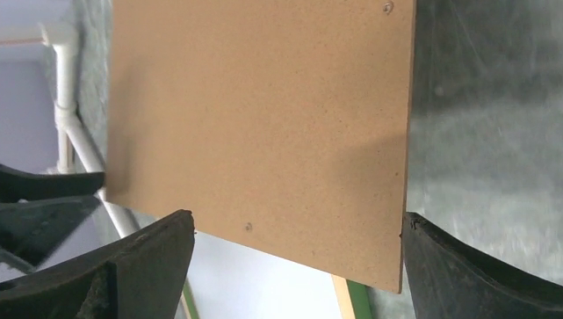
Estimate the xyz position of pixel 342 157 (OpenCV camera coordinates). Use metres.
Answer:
(0.028, -0.001, 0.171)

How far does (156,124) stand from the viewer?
329mm

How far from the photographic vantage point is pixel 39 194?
17.33 inches

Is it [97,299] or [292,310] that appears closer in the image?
[97,299]

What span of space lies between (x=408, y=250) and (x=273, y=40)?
5.16 inches

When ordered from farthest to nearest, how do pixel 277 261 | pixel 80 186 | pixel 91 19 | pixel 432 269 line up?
1. pixel 91 19
2. pixel 80 186
3. pixel 277 261
4. pixel 432 269

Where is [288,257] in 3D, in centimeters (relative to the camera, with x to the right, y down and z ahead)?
(0.4, 5.2, 20.1)

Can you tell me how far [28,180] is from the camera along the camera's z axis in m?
0.44

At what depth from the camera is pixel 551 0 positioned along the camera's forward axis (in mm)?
172

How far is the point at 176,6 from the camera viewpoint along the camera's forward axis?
0.30 meters

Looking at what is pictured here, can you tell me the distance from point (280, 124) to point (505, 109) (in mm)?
122

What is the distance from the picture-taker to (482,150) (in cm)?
21.2

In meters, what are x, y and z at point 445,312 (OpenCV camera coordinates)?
(0.043, 0.040, 0.095)

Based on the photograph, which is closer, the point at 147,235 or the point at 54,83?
the point at 147,235

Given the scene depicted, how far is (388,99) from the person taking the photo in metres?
0.15

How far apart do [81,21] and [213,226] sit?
0.50 metres

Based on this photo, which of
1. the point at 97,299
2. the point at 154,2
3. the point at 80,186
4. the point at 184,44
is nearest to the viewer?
the point at 97,299

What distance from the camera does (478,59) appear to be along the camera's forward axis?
0.20m

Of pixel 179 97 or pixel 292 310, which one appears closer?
pixel 179 97

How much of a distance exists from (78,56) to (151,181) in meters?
0.43

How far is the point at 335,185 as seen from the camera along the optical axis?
6.89 inches

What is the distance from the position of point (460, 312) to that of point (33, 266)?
39.3cm

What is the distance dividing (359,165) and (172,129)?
18.6 centimetres
